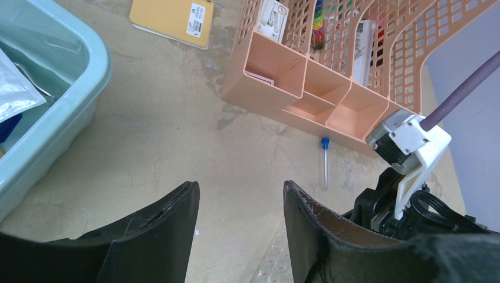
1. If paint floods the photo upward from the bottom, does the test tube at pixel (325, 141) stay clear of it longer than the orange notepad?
No
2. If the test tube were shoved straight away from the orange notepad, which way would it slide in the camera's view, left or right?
Right
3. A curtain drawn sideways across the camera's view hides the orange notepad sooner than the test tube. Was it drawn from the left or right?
Left
